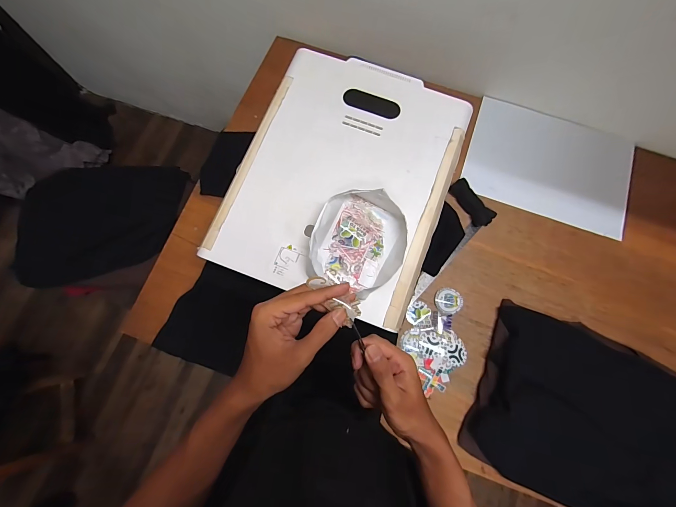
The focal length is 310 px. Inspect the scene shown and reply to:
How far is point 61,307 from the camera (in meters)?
1.464

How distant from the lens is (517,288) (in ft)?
2.398

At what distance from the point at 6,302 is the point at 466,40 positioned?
2.249 m

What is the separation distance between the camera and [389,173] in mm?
615

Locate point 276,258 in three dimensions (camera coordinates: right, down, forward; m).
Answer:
(-0.114, 0.010, 0.578)

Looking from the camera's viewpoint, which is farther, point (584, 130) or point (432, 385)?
point (584, 130)

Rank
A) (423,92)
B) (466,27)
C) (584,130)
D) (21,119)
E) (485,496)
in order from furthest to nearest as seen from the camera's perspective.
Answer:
(21,119) → (485,496) → (466,27) → (584,130) → (423,92)

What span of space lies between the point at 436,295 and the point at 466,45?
2.849 feet

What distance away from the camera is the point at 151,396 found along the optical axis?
1.414 meters

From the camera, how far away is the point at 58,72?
5.362 feet

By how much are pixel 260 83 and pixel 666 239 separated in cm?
111.6

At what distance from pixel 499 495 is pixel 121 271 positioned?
69.11 inches

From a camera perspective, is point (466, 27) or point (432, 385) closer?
point (432, 385)

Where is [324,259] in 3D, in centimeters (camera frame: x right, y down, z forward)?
(-2.4, 1.1, 56.9)

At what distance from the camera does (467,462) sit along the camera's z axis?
2.152 feet

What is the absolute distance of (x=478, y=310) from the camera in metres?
0.724

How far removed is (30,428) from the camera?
119.5 cm

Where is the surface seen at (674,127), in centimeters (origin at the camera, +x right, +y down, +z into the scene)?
(107.5, -40.3, 99.2)

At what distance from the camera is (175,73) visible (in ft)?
5.154

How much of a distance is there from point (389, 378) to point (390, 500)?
16.4cm

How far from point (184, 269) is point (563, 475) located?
37.26 inches

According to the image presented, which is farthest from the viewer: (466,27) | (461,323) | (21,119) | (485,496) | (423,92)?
(21,119)

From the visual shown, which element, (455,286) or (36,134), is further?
(36,134)
